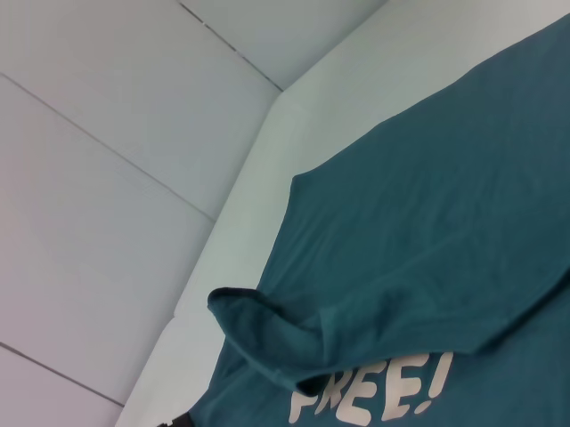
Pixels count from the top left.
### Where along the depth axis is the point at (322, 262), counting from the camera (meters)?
0.609 m from the camera.

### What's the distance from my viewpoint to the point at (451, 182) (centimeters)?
Maybe 50.0 cm.

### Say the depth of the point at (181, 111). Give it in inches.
Around 44.3 in.

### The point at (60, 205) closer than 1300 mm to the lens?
Yes

